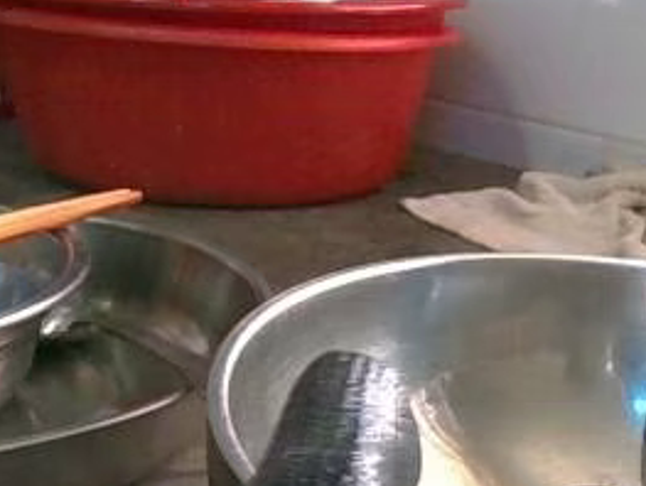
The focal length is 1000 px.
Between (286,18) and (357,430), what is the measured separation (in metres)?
0.414

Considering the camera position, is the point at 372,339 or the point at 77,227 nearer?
the point at 372,339

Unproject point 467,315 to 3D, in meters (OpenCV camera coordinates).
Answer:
(0.033, 0.016, 0.224)

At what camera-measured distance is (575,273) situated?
0.225 meters

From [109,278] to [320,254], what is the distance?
14.5 centimetres

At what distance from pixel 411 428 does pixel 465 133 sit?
0.613m

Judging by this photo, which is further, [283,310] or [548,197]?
[548,197]

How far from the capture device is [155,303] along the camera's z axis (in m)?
0.326

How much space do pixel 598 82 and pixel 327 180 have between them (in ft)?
0.644

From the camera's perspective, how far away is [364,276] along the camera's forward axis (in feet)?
0.691

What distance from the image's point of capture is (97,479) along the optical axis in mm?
233

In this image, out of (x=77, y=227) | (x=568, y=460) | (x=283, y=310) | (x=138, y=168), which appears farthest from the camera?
(x=138, y=168)

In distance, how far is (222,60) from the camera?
0.478m

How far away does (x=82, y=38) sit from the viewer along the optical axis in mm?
484

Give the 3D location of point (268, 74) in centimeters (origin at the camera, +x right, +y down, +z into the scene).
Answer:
(-2.4, -8.0, 48.5)

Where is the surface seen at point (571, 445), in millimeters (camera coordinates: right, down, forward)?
(60, 49, 231)

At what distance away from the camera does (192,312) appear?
0.314 metres

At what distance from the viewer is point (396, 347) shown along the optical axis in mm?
219

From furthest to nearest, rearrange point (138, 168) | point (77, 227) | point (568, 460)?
point (138, 168) > point (77, 227) > point (568, 460)

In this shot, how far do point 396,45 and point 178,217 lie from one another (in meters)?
0.140

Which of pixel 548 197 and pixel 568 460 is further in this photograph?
pixel 548 197

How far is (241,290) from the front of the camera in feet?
0.998

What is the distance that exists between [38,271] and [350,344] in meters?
0.114
